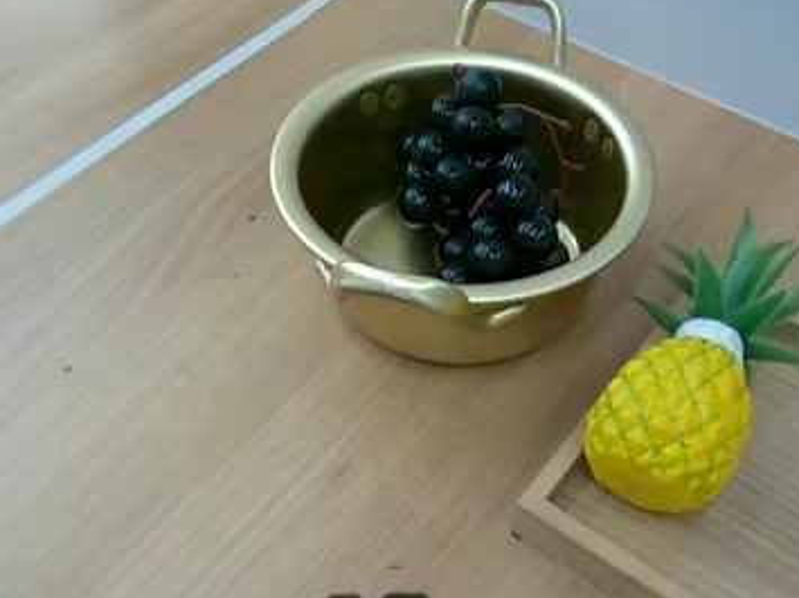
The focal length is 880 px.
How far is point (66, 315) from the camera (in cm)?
41.2
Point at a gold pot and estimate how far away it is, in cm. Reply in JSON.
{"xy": [336, 149], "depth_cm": 41.7}
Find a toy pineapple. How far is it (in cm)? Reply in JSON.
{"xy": [665, 437], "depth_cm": 30.9}
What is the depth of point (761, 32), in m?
0.479
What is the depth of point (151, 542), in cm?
34.7
